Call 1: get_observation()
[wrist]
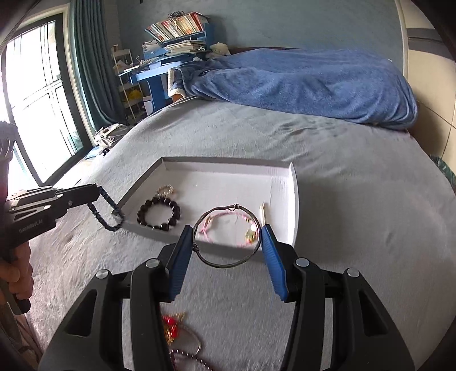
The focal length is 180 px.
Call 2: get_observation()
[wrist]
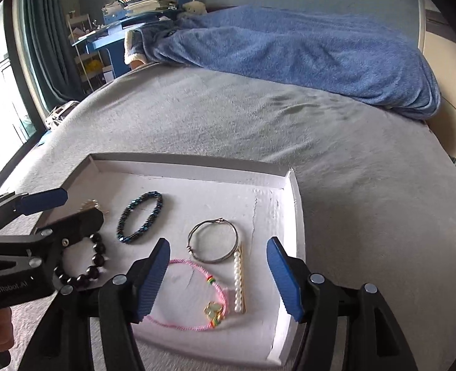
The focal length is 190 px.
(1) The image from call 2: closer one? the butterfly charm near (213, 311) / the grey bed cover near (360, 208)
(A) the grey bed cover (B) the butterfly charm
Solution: (B) the butterfly charm
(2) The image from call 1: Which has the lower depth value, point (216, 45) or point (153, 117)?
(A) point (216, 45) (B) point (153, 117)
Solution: (B) point (153, 117)
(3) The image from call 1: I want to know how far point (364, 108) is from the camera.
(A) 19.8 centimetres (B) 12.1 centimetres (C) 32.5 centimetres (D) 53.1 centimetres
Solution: (D) 53.1 centimetres
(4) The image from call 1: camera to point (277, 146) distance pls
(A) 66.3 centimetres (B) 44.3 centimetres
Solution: (B) 44.3 centimetres
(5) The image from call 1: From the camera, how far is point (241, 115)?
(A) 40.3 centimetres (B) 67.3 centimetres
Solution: (B) 67.3 centimetres
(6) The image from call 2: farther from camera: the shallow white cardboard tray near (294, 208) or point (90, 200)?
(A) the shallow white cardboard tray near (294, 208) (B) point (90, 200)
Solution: (B) point (90, 200)
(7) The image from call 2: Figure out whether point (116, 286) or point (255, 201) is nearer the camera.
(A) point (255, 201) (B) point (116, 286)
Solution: (B) point (116, 286)
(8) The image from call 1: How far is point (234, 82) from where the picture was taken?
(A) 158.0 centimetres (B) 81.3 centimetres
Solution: (B) 81.3 centimetres
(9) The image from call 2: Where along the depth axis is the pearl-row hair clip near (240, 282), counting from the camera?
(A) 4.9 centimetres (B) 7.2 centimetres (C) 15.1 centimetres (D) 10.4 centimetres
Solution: (C) 15.1 centimetres
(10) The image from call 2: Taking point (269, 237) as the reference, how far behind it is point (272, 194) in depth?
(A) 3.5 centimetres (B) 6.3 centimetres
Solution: (A) 3.5 centimetres
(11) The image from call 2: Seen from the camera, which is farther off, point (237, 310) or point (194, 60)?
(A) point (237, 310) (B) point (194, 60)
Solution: (B) point (194, 60)
